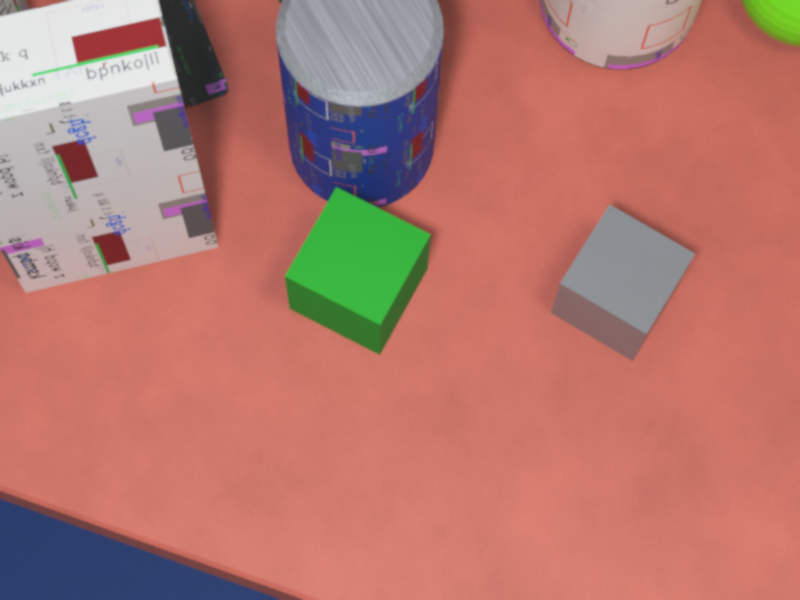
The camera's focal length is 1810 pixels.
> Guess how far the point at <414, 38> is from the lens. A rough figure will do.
71 cm
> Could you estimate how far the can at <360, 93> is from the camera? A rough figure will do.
70 cm
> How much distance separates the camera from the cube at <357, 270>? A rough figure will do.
76 cm
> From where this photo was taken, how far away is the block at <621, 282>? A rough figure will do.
76 cm
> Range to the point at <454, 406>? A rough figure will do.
79 cm
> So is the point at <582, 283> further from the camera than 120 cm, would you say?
no
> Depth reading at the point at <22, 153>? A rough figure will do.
67 cm
